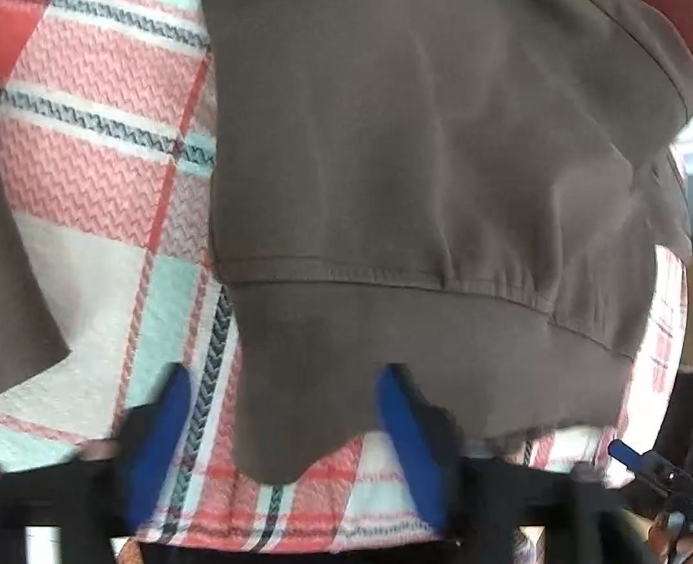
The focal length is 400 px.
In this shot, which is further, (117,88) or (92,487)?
(117,88)

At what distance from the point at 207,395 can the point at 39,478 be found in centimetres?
7.8

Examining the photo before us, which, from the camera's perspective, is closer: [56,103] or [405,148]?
[56,103]

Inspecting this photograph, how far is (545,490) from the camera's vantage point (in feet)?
0.238

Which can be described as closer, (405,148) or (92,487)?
(92,487)

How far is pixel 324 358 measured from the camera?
15.3cm

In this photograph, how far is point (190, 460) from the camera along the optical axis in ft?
0.435

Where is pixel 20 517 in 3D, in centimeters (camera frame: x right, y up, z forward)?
(-6.7, -5.2, 5.2)

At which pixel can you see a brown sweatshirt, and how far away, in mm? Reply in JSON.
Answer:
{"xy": [431, 110], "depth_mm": 171}

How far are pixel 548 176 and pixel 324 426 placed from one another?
0.174m

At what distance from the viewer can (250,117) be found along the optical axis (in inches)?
5.49

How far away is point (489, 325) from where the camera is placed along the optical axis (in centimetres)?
19.1

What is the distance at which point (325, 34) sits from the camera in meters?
0.148

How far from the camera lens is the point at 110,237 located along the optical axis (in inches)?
4.60

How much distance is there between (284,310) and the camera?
0.483ft

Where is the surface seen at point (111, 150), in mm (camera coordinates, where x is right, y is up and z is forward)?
(-80, 46, 116)

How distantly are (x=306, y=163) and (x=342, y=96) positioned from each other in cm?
3.5

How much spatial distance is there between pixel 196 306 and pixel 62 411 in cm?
6.3
